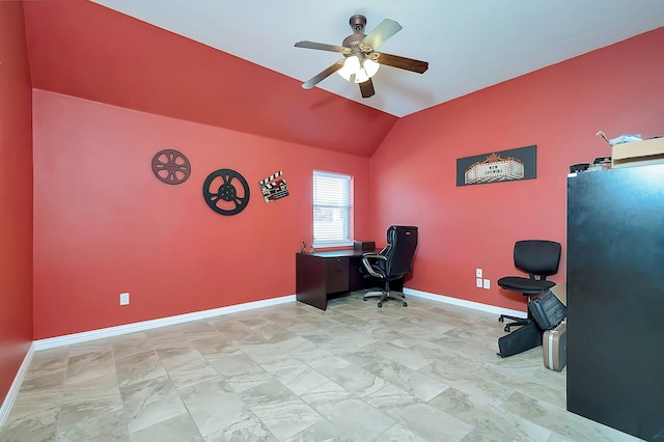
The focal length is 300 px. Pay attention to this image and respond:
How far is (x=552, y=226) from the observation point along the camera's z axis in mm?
3299

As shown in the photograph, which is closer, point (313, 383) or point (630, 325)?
point (630, 325)

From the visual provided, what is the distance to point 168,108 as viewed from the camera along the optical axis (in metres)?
3.27

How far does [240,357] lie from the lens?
8.38ft

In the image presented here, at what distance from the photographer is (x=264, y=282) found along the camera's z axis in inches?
162

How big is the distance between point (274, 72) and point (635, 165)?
322cm

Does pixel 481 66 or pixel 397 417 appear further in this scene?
pixel 481 66

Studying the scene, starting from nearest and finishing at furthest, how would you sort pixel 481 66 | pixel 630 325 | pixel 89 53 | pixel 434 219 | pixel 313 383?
pixel 630 325 → pixel 313 383 → pixel 89 53 → pixel 481 66 → pixel 434 219

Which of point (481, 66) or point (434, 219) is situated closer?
point (481, 66)

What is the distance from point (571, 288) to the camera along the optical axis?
5.90 feet

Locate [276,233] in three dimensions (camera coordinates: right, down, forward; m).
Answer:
(-0.80, 0.19, 4.25)

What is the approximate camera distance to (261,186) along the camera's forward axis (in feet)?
13.4

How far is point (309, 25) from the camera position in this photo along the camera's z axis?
100 inches

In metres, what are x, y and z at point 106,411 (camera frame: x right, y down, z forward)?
(-1.39, 1.18, 1.83)

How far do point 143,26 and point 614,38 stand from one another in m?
4.31

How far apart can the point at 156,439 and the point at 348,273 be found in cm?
294

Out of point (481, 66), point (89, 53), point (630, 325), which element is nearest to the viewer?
point (630, 325)

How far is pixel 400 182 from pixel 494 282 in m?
2.05

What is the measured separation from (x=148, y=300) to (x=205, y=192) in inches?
53.4

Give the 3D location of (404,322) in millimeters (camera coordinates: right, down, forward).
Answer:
(840, 1179, 3445)

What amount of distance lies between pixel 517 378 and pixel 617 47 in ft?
10.7

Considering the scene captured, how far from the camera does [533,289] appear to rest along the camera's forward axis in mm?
2883

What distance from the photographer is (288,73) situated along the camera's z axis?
341 cm
